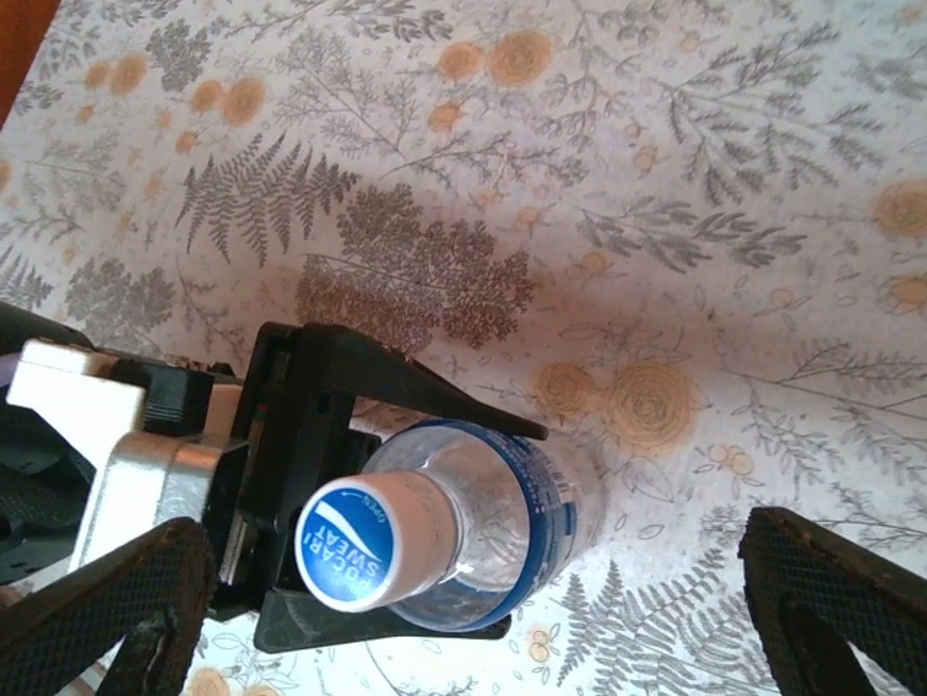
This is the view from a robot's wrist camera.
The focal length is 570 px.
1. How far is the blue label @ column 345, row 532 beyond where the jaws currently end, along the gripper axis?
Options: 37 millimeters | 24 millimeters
24 millimeters
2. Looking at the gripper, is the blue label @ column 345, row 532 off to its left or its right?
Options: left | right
left
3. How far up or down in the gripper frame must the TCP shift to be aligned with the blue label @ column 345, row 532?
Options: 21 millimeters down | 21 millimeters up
21 millimeters down
